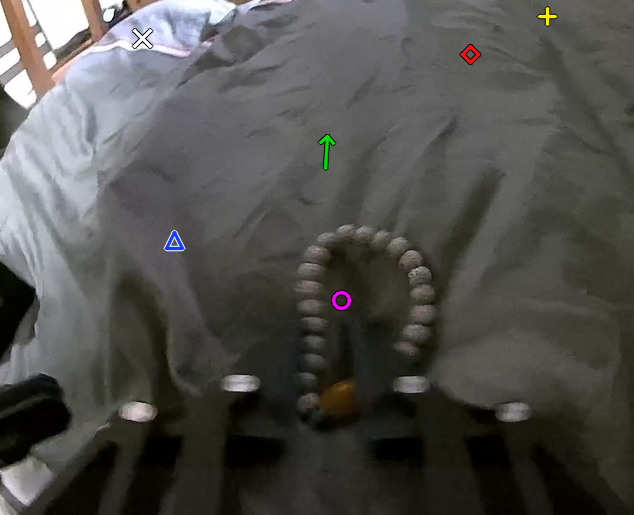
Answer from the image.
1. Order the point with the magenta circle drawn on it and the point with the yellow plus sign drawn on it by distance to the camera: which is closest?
the point with the magenta circle drawn on it
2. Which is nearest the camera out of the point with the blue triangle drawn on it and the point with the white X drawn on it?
the point with the blue triangle drawn on it
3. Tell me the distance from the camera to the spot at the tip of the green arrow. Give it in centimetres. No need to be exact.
~17 cm
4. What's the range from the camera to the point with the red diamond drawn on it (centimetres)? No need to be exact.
~18 cm
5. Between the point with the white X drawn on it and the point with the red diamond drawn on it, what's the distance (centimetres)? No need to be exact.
~47 cm
